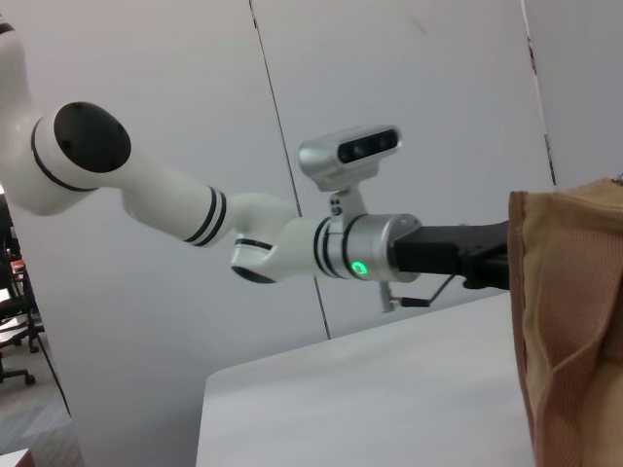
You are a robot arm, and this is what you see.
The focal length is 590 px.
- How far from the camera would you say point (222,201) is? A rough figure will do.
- 59 cm
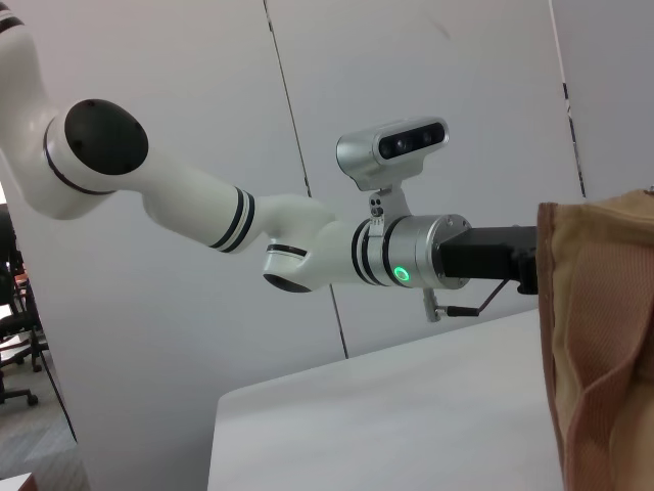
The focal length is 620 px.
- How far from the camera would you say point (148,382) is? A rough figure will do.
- 86 cm
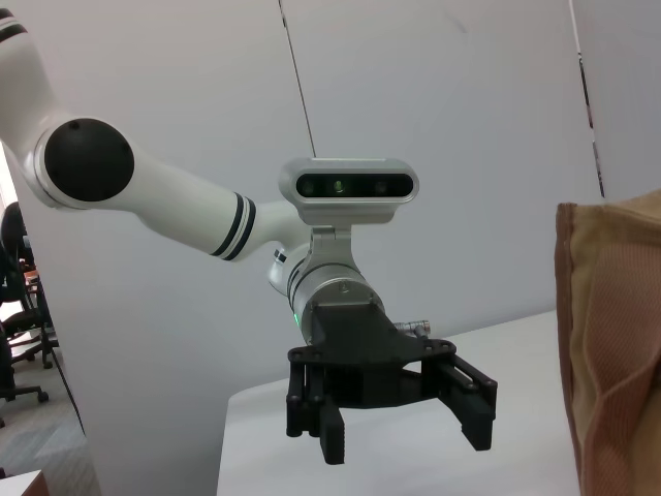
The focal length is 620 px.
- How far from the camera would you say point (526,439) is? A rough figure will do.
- 55 cm
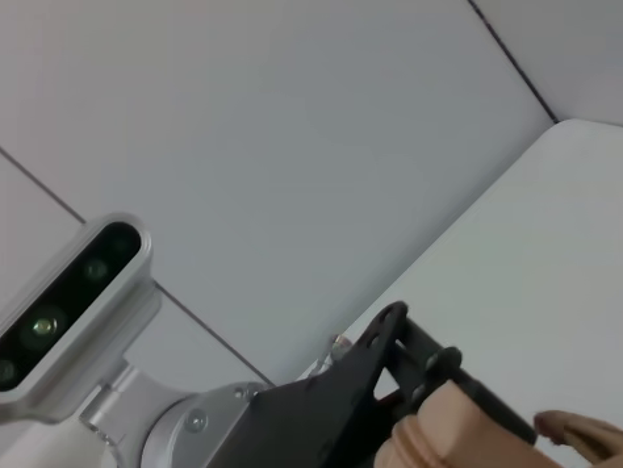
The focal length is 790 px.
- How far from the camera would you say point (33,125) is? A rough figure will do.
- 68 cm
